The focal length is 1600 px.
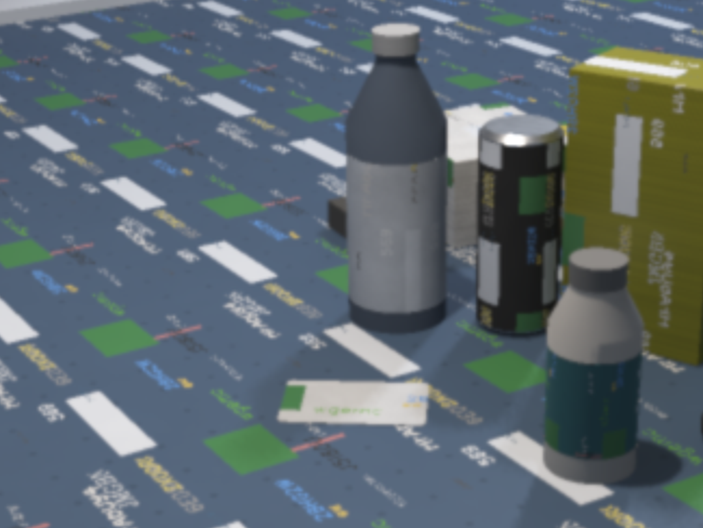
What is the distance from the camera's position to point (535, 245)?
39.71 inches

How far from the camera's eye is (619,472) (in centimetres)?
86.0

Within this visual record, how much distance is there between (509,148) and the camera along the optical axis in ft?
3.232

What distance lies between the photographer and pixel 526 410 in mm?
940

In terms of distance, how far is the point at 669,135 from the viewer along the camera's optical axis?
95.1 cm

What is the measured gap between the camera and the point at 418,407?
3.093 feet

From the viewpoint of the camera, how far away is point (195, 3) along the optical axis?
1.940 meters

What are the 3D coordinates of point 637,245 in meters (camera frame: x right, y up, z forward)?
(0.174, 0.011, 0.987)

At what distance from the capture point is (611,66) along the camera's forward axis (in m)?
0.979

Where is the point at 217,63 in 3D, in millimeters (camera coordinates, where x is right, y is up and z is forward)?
(-140, 209, 1677)

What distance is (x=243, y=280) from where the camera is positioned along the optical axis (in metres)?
1.131
